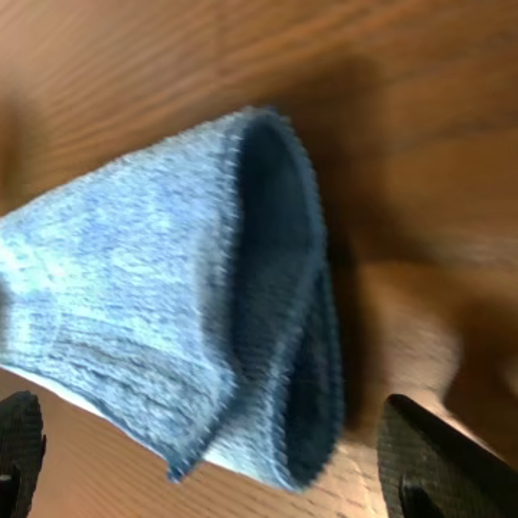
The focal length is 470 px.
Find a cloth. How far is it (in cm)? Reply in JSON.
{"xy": [147, 278], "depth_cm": 14.3}
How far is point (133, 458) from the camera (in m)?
0.199
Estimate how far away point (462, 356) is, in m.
0.096
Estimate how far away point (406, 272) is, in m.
0.105
